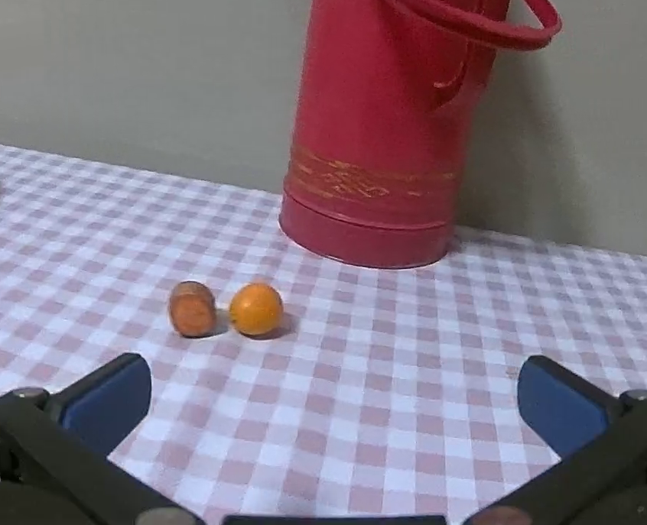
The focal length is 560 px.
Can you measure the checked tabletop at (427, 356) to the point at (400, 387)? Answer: around 0.040 m
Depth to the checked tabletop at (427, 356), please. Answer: around 0.352 m
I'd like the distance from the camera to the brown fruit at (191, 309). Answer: around 0.327 m
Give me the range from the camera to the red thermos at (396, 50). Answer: around 0.379 m
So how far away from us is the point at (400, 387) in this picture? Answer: around 0.320 m
